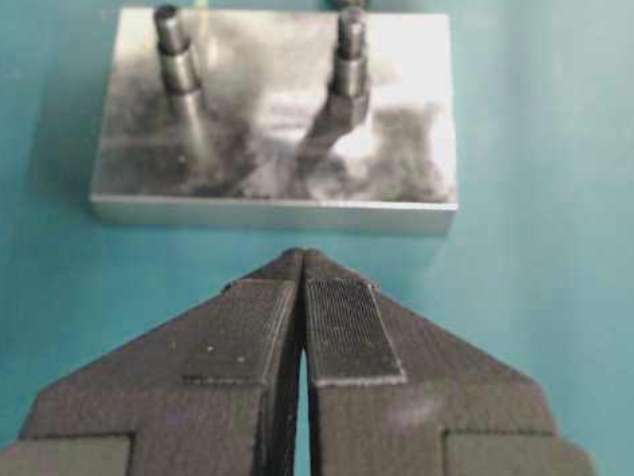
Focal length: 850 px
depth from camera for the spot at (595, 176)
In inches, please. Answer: 15.0 in
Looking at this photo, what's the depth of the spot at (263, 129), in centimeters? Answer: 36.7 cm
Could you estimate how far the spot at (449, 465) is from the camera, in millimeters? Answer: 75 mm
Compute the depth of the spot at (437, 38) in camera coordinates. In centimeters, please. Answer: 39.1 cm
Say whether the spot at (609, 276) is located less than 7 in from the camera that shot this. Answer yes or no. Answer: no
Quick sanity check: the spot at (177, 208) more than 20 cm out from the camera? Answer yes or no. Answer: yes
